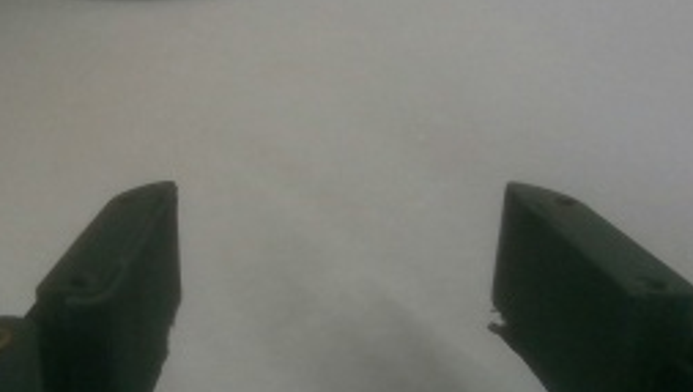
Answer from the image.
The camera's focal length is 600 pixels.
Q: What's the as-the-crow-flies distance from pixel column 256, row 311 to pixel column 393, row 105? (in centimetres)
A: 7.4 centimetres
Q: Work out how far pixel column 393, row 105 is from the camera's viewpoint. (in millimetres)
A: 178 millimetres
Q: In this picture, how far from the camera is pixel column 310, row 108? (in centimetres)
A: 17.8 centimetres
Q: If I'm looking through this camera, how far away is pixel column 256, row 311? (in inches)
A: 5.6 inches
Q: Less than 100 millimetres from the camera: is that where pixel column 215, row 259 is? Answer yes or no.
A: No
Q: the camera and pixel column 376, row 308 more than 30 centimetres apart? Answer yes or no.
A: No
